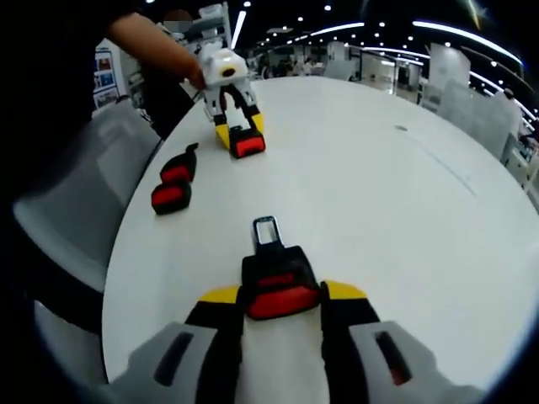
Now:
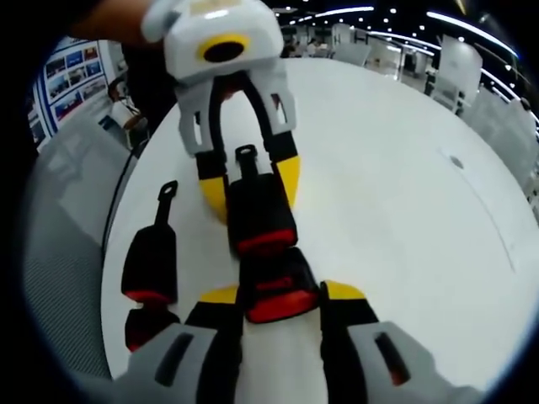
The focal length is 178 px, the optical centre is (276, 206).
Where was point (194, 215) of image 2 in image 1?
[208, 153]
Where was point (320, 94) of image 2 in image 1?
[298, 100]
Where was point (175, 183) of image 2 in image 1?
[197, 144]
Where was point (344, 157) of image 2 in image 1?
[301, 126]
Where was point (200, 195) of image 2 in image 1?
[212, 147]
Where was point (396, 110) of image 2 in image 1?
[357, 105]
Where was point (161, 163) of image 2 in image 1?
[184, 140]
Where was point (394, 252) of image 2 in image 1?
[324, 157]
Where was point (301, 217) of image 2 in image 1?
[268, 147]
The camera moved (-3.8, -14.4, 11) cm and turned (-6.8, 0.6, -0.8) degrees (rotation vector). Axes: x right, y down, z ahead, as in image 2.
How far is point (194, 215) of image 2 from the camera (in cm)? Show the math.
In image 1: (208, 153)
Lens distortion: too large to triangulate
Depth ≈ 17.6 cm
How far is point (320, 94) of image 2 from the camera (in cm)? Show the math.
In image 1: (298, 100)
Lens distortion: too large to triangulate
Depth ≈ 39.2 cm
